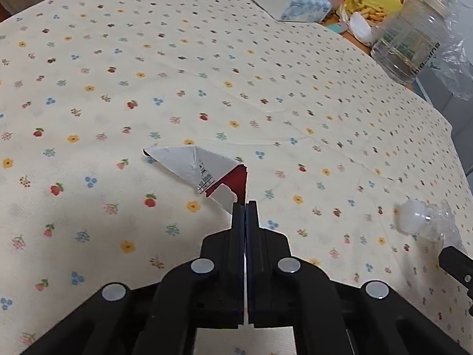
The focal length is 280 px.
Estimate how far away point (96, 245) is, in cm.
12.5
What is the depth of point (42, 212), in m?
0.121
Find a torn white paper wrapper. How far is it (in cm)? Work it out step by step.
Position in the image: (199, 166)
Opposite edges: (188, 183), (210, 151)
Size in pixels = √((210 - 188)² + (183 - 151)²) = 39 px
Actual size ≈ 2.1 cm
Depth = focal length × actual size / size in pixels = 280 × 2.1 / 39 = 15.1 cm
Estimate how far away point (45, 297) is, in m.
0.094
